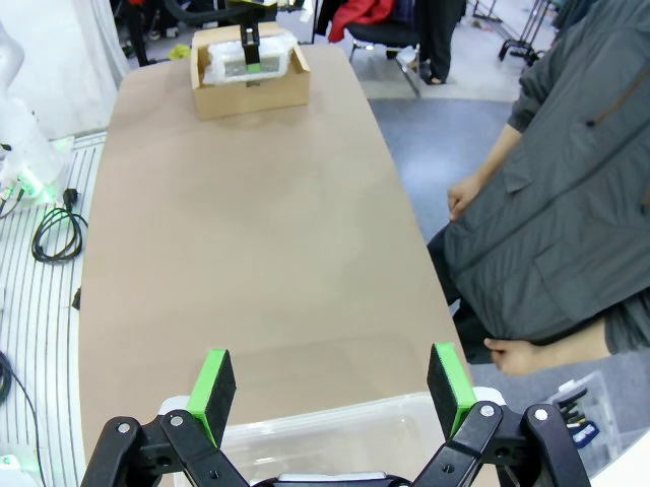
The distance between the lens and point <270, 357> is 510 millimeters.
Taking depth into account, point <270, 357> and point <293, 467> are 160 millimeters apart.
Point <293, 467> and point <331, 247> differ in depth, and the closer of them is point <293, 467>.
